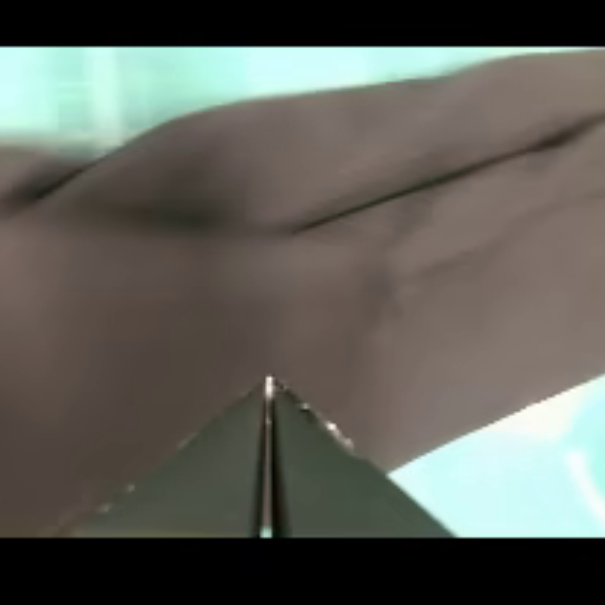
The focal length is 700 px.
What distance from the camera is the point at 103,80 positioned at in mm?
295

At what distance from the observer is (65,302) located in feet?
0.842

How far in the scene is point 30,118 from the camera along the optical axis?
28.3 centimetres

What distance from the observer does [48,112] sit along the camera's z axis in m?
0.286

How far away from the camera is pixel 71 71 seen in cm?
29.0

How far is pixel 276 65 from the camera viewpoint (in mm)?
325

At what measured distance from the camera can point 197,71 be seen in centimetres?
31.0
